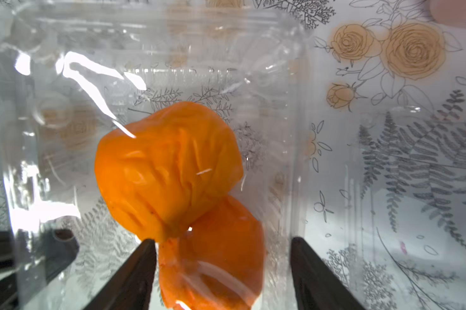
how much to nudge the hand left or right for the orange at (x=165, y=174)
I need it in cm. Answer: left: 2.9cm
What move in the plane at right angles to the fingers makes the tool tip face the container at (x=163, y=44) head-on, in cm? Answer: left: 5.4cm, then up: 6.6cm
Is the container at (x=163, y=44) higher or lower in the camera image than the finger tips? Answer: higher
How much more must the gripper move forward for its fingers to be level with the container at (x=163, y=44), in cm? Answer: 14.7cm
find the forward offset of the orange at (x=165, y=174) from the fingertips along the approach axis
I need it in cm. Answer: 2.6cm
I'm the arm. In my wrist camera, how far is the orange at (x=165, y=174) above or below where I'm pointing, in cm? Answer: up: 1.9cm
